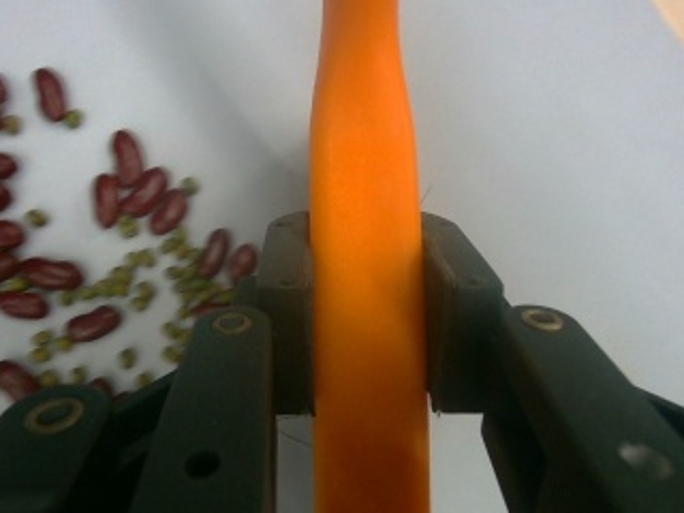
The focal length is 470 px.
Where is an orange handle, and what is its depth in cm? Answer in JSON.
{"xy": [370, 428], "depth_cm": 7.9}
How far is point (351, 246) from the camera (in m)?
0.08
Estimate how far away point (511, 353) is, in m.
0.07
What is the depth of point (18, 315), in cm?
12.7
